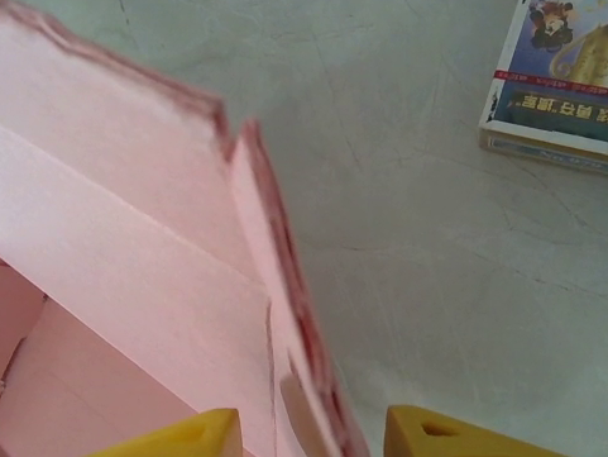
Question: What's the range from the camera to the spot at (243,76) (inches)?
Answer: The depth is 8.4in.

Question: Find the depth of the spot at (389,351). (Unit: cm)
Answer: 17.9cm, roughly.

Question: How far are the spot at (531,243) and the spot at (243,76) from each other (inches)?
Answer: About 5.2in.

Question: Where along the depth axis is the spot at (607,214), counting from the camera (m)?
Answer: The camera is 0.162m from the spot at (607,214).

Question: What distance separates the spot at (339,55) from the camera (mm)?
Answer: Looks like 201mm.

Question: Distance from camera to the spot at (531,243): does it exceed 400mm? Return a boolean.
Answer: false

